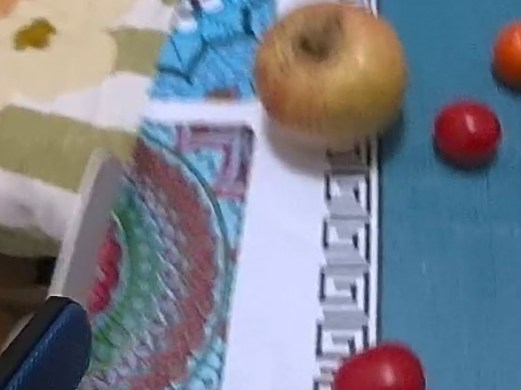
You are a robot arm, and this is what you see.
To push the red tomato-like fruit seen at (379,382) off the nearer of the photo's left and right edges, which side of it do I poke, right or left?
left

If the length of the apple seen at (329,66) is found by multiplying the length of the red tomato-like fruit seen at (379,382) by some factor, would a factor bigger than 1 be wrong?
no

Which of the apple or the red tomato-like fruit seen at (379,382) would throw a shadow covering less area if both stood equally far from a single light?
the red tomato-like fruit

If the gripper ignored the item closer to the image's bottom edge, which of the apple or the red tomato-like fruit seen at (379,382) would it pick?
the apple

